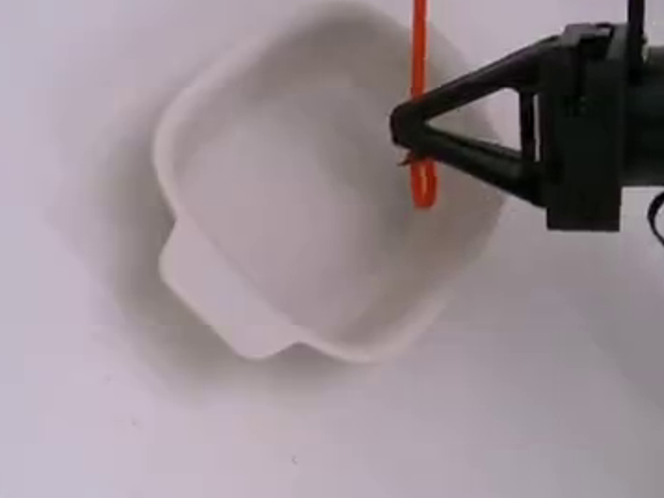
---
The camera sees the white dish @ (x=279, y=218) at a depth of 351 mm.
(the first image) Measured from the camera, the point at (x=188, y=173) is 329 mm away.
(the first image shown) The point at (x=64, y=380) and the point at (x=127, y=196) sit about 86 mm from each other.
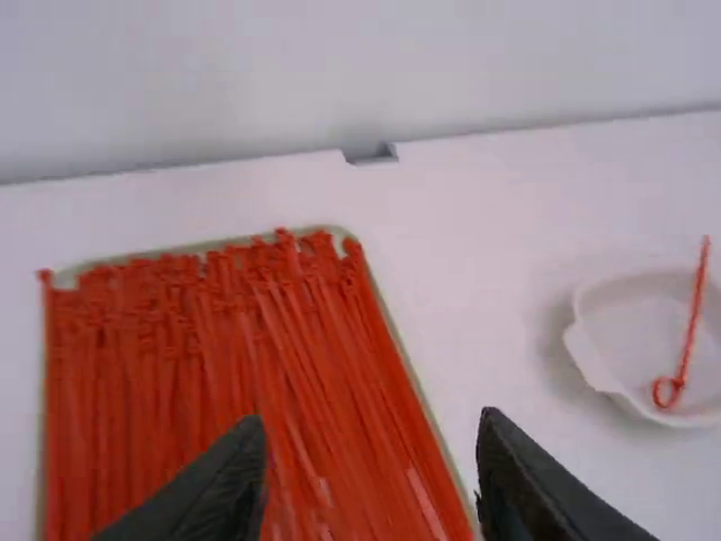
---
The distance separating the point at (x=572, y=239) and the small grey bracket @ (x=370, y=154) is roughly 254 mm.
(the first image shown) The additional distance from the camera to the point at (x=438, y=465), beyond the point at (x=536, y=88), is 56 mm.
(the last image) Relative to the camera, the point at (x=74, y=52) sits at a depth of 366 mm.
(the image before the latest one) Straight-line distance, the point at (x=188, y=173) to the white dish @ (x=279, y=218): 49 mm.
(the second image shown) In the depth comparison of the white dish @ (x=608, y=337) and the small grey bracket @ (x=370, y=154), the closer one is the white dish.
